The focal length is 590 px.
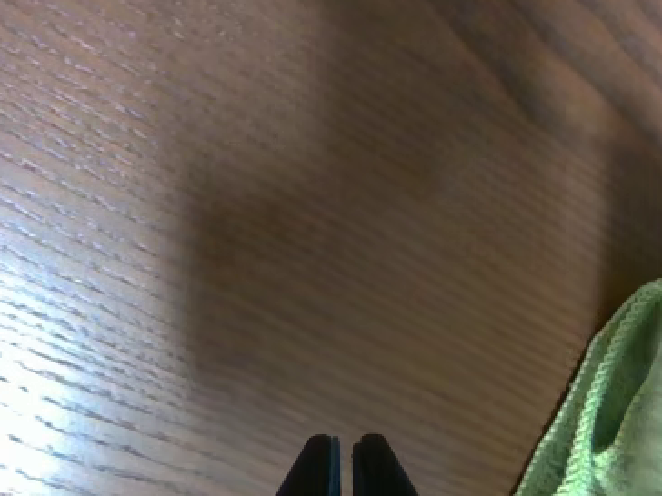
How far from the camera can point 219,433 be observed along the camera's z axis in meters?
0.16

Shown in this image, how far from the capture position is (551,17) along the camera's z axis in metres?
0.17

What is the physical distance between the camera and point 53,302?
14.2cm

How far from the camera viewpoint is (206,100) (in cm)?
14.7

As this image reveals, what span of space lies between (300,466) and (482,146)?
0.12 metres

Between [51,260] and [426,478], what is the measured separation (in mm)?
121

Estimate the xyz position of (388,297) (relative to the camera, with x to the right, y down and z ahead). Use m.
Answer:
(0.016, 0.014, 0.166)

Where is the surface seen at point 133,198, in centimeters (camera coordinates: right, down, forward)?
(-4.8, -1.2, 14.4)

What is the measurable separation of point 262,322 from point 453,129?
75 mm

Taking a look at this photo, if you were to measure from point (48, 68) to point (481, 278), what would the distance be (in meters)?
0.13

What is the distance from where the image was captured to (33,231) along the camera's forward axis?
13.9 cm

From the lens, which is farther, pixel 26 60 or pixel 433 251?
pixel 433 251

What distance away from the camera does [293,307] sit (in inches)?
6.24

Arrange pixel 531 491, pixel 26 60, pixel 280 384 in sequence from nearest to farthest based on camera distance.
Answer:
pixel 26 60
pixel 280 384
pixel 531 491

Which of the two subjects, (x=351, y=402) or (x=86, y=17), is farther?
(x=351, y=402)

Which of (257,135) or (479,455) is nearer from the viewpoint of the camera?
(257,135)

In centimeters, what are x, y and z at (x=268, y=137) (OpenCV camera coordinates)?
(-1.6, -2.8, 15.2)

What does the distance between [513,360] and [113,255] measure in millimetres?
119

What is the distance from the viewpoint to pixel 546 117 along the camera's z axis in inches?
6.84

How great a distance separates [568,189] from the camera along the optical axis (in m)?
0.18

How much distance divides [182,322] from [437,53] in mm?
99

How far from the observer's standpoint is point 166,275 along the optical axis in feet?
0.49

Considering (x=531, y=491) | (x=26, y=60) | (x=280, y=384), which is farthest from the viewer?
(x=531, y=491)
